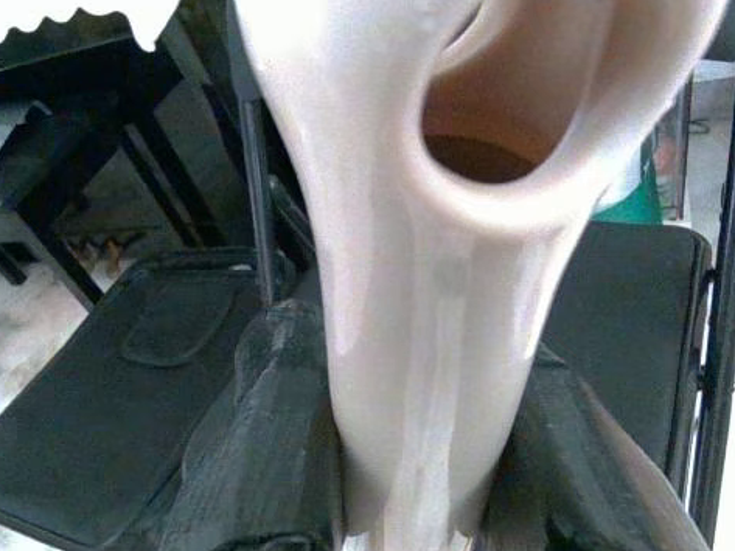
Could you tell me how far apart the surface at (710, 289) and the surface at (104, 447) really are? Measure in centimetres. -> 73.1
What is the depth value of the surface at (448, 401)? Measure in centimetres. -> 6.2
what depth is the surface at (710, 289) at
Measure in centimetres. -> 52.8
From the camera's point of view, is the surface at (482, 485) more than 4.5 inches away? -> No
